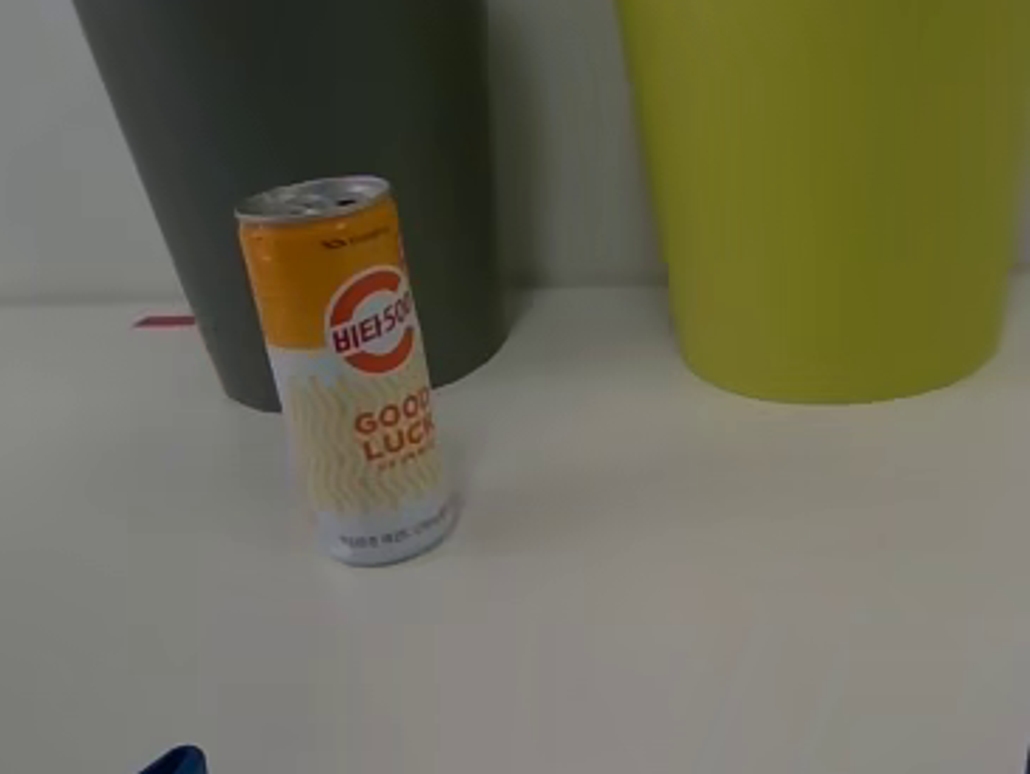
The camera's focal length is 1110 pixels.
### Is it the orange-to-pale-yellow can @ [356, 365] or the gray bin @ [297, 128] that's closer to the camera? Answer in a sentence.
The nearer to the camera, of the orange-to-pale-yellow can @ [356, 365] and the gray bin @ [297, 128], is the orange-to-pale-yellow can.

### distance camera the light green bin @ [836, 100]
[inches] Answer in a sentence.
From the viewpoint of this photo, the light green bin @ [836, 100] is 17.1in away.

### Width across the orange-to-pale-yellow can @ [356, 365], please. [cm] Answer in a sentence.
From the image, the width of the orange-to-pale-yellow can @ [356, 365] is estimated at 5.1cm.

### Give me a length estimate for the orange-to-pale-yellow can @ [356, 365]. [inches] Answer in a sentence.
Measured along its longest side, the orange-to-pale-yellow can @ [356, 365] is about 5.5in.

